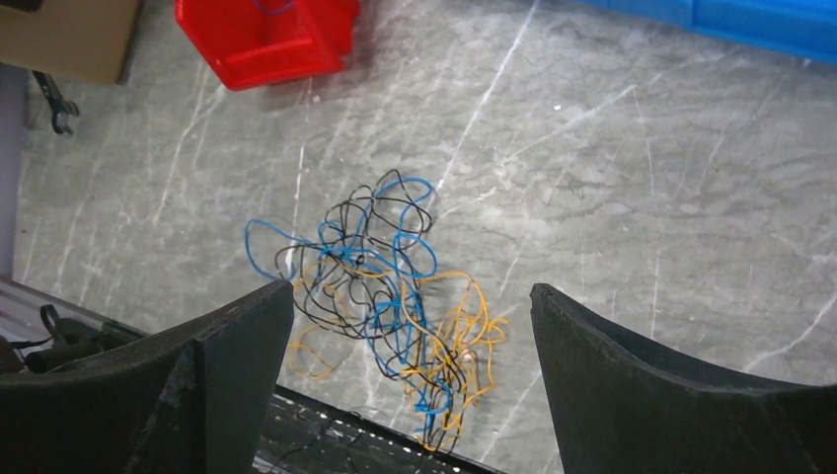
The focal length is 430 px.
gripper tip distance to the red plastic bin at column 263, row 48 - 27.3 cm.
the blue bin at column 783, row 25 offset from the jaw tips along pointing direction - 11.8 cm.
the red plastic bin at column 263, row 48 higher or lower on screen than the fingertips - Higher.
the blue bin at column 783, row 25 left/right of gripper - Right.
